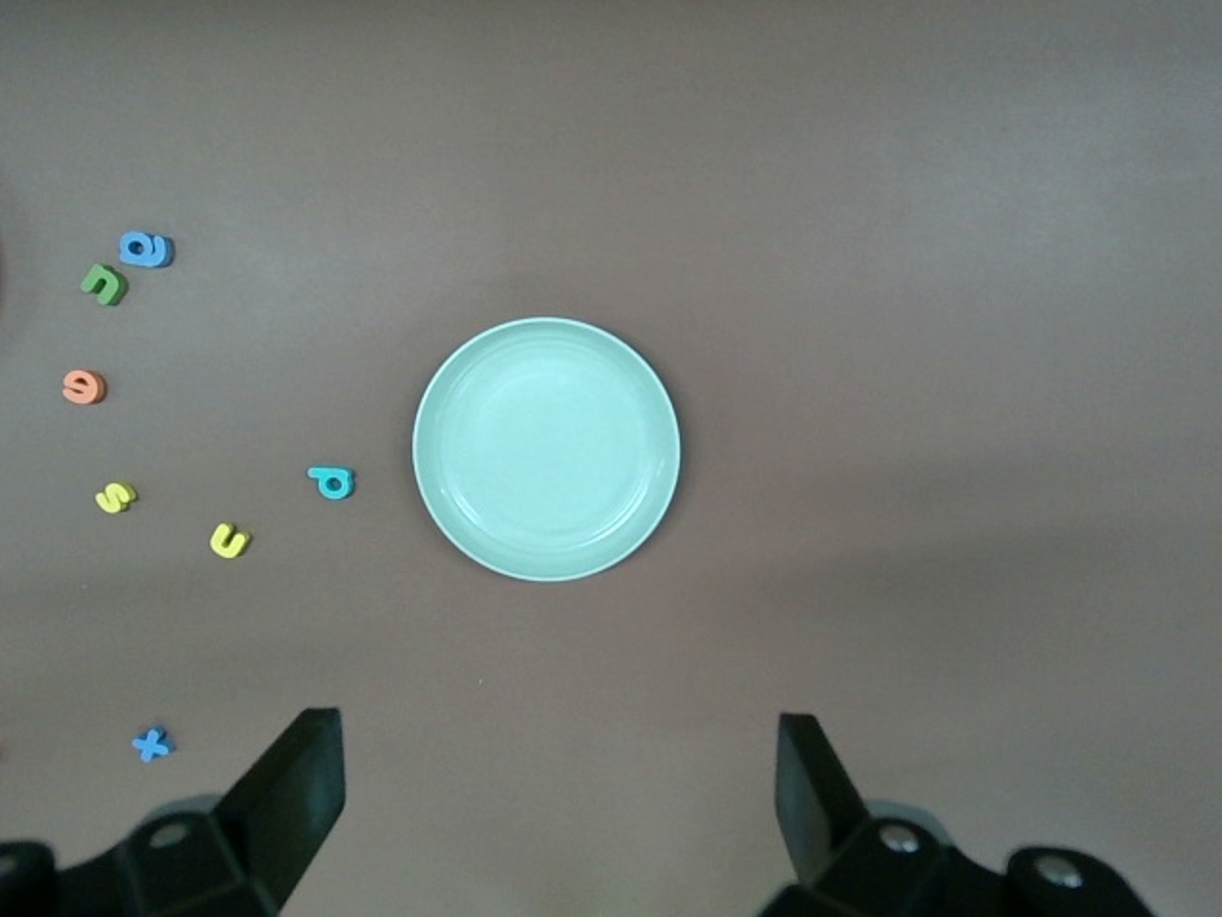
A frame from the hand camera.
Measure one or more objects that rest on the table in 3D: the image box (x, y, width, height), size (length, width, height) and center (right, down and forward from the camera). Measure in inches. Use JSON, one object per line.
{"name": "light turquoise plate", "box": [412, 317, 268, 264], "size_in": [7.7, 7.7, 0.8], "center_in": [-1.9, -0.2, 22.4]}

